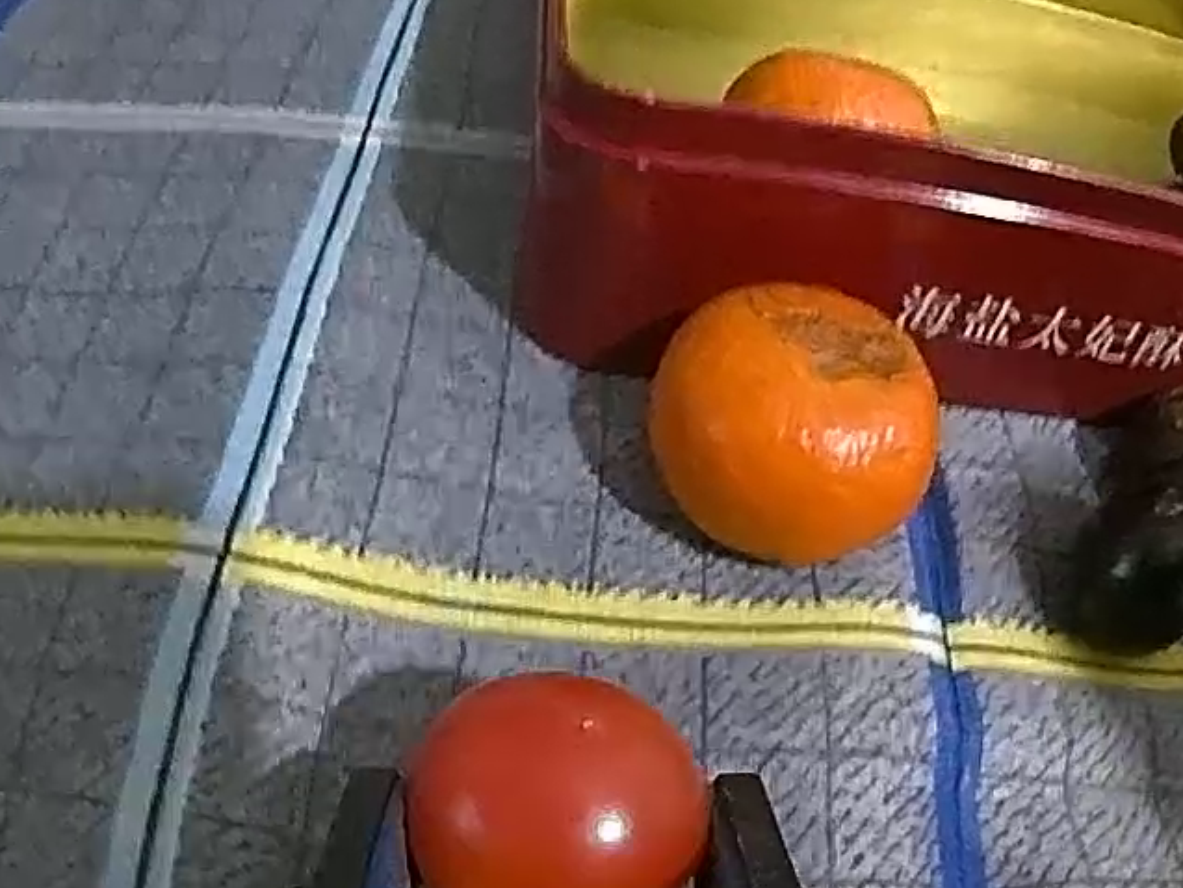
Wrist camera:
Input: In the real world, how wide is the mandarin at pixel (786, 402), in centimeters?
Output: About 4.0 centimeters, judging by the image.
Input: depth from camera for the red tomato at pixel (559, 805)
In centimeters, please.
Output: Its depth is about 10.3 centimeters.
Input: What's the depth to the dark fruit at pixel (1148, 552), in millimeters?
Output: Maybe 151 millimeters.
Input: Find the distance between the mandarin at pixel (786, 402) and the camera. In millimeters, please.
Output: It's roughly 148 millimeters from the lens.
